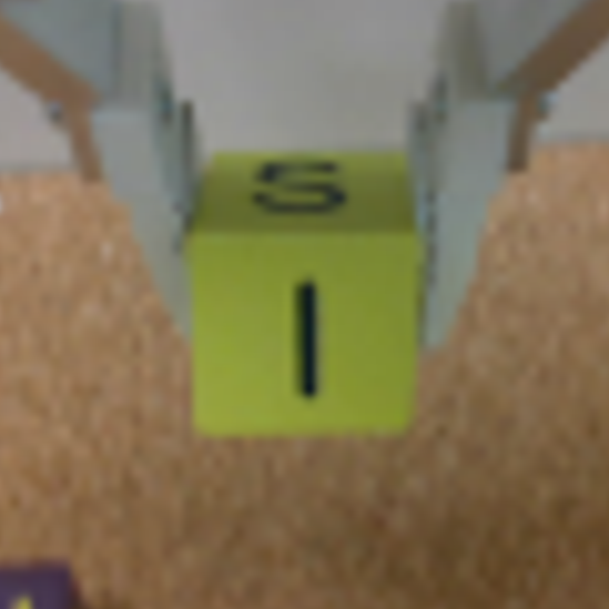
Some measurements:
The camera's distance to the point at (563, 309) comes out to 34.6 centimeters.
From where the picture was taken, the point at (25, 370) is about 32.9 centimeters away.
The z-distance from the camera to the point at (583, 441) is 31.5 centimeters.
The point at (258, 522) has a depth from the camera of 29.8 centimeters.
